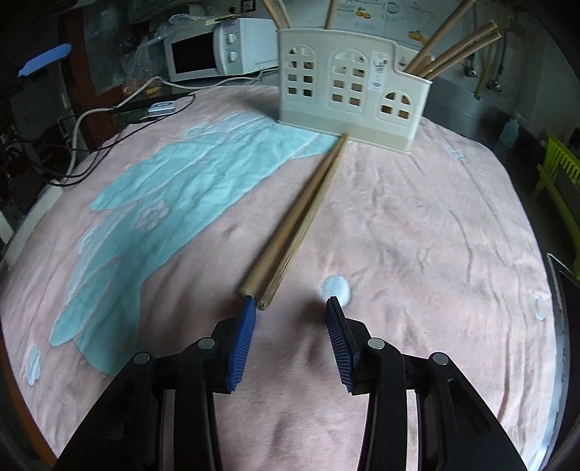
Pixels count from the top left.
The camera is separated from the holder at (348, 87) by 21 cm.
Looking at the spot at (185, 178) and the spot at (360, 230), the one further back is the spot at (185, 178).
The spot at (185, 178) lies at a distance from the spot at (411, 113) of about 27 cm.
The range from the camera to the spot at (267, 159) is 22 cm.
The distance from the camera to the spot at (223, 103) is 36 cm.
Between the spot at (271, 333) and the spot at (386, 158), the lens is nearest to the spot at (271, 333).
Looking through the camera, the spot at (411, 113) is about 20 cm away.
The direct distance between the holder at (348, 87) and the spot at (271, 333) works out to 27 cm.
